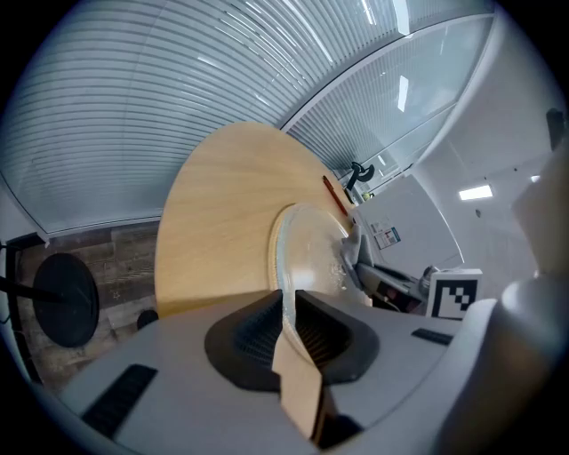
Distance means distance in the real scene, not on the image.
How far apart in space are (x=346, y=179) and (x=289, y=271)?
1.436 meters

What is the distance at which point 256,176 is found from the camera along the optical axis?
6.84 inches

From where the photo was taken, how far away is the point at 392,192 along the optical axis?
346 millimetres

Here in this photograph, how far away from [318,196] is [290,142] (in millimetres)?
229

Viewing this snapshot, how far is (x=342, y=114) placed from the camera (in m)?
0.530

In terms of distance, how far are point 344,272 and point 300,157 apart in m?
0.342

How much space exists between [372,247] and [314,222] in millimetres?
263

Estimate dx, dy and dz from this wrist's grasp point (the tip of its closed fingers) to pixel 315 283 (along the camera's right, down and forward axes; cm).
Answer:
(2.8, 1.5, 4.4)

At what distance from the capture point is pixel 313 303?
0.264ft

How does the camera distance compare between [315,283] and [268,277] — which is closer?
[268,277]

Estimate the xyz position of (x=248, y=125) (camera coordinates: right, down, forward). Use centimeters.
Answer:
(-7.9, -21.6, 24.1)

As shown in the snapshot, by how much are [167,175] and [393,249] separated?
837 millimetres

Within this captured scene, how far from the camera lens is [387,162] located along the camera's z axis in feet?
4.650

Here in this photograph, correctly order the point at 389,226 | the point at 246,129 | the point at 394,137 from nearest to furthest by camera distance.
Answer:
the point at 246,129 → the point at 389,226 → the point at 394,137

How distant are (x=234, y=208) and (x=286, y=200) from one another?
0.318 feet

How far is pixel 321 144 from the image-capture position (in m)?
0.719

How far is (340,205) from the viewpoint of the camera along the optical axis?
1.400 feet

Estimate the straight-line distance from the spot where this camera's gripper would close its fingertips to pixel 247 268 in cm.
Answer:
4.4

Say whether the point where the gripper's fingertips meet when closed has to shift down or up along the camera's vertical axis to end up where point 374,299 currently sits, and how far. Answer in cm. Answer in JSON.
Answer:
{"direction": "down", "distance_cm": 6.6}

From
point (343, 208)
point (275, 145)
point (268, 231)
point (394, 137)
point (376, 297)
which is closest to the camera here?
point (268, 231)

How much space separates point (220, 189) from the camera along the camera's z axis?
120 mm

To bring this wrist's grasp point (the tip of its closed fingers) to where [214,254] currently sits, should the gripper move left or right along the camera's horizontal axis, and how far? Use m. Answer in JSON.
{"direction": "left", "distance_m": 0.059}

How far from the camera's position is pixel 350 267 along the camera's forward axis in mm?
215

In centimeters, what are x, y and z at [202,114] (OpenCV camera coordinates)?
(-25.8, -35.1, 30.3)

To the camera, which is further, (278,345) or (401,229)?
(401,229)

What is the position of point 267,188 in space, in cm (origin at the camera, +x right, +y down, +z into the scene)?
(-2.5, -5.2, 17.9)

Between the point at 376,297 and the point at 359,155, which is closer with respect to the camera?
the point at 376,297
